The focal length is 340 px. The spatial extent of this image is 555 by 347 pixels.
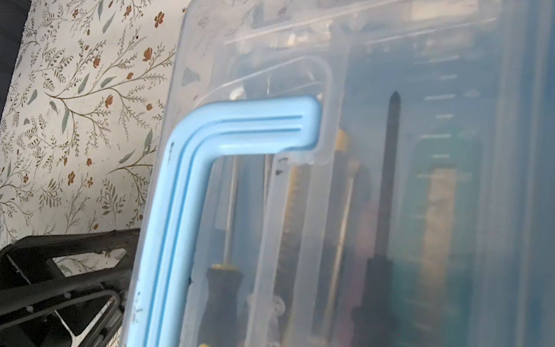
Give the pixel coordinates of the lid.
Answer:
(432, 63)

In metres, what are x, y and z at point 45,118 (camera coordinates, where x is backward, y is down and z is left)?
(-0.464, -0.079, 0.352)

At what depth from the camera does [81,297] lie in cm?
14.2

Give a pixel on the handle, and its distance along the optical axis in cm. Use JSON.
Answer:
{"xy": [172, 229], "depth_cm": 10.8}

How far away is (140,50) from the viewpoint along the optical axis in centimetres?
38.6

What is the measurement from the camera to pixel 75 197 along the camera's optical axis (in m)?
0.382

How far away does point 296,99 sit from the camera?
111 millimetres

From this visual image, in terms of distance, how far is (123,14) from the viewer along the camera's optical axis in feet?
1.381

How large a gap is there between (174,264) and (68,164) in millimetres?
387

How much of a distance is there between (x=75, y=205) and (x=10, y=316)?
0.927ft

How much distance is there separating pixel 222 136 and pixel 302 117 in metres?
0.027

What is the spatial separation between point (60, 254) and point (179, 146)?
0.122 m

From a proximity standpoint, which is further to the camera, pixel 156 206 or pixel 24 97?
pixel 24 97

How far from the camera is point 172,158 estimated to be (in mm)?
113

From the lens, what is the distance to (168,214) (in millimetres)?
109

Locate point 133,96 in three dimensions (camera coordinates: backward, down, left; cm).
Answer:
(-37.3, -8.3, 16.8)

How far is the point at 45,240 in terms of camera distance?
17.5 cm
